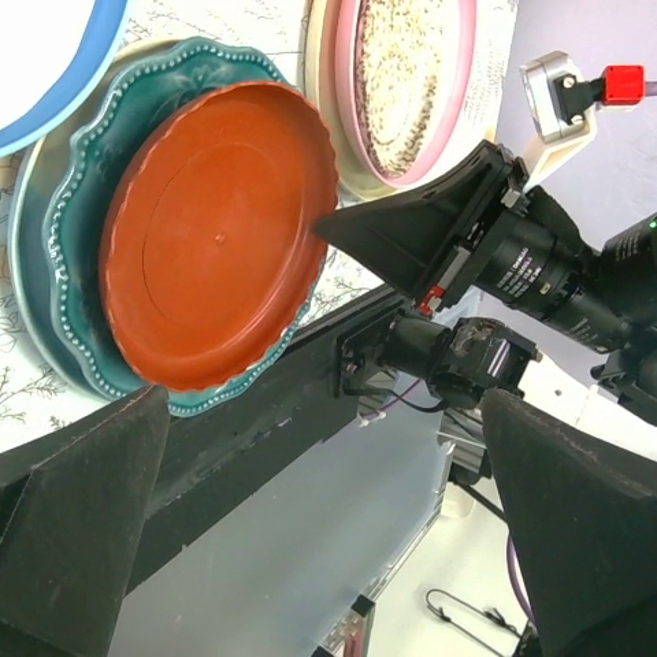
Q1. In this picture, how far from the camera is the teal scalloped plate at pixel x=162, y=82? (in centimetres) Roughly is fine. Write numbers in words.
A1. Twenty-four centimetres

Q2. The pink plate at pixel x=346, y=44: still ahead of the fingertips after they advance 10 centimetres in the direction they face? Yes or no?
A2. Yes

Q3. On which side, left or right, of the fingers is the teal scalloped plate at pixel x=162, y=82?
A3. Left

